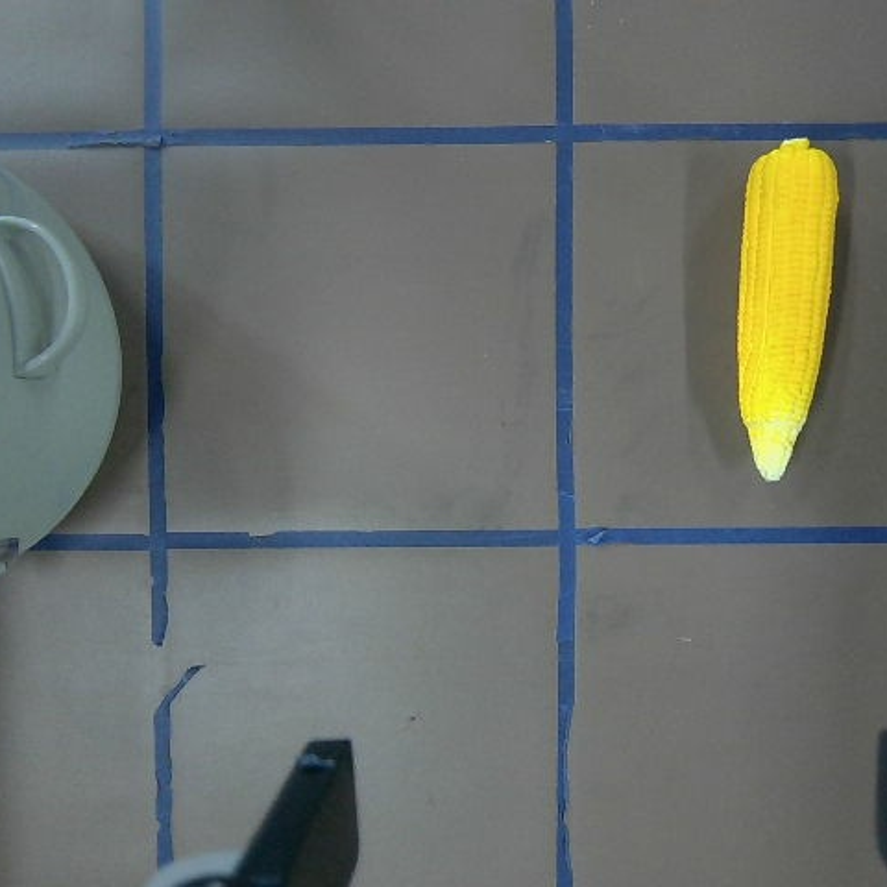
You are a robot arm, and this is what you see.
Across and up/down, how far is the cob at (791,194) from where the TCP is pointing? Measure in meters. Answer in a sentence.
0.116 m to the right and 0.160 m up should do it.
how much further does the gripper need to advance to be level with the cob
Measure in meters. Tell me briefly.
About 0.318 m, forward only.
